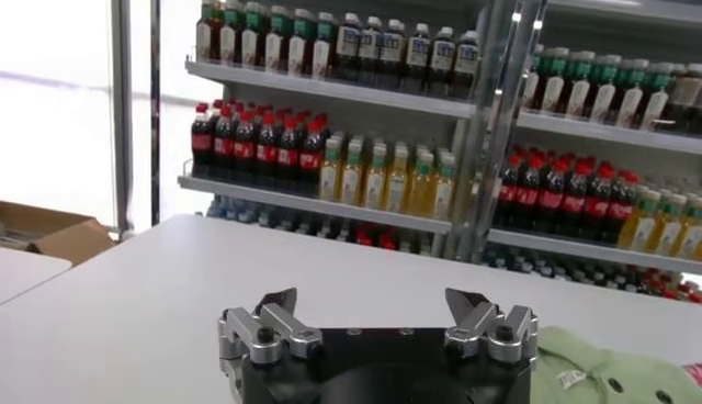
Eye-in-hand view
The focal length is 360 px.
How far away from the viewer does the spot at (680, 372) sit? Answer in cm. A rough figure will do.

43 cm

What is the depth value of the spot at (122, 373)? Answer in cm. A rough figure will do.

32 cm

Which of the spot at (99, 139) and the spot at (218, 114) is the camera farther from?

the spot at (99, 139)

